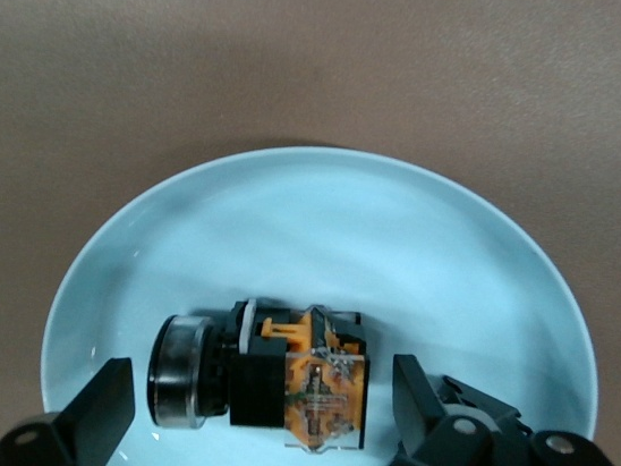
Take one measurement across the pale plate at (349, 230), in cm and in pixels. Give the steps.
Actual size ~ 16.4 cm
Edge pixels: (52, 306), (577, 306)
Apparent size = 577 - 52 = 525 px
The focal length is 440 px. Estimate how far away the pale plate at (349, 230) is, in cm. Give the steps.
Distance = focal length * actual size / apparent size = 440 * 16.4 / 525 = 13.7 cm
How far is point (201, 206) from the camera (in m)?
0.144
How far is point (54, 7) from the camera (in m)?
0.135
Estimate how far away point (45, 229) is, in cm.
15.5
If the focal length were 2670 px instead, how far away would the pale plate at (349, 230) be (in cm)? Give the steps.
Distance = focal length * actual size / apparent size = 2670 * 16.4 / 525 = 83.4 cm
